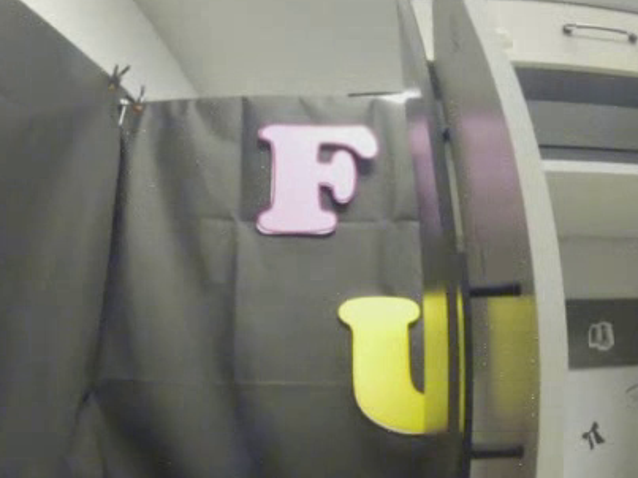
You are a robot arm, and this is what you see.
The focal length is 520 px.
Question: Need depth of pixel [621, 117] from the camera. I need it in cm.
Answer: 70.0 cm

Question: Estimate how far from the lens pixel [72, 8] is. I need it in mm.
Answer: 1757 mm

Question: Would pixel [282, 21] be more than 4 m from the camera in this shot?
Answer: no

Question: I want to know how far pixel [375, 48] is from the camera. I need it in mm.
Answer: 2872 mm

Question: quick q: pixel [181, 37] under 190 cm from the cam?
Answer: no

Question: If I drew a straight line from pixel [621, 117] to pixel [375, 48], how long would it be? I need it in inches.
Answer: 95.5 in

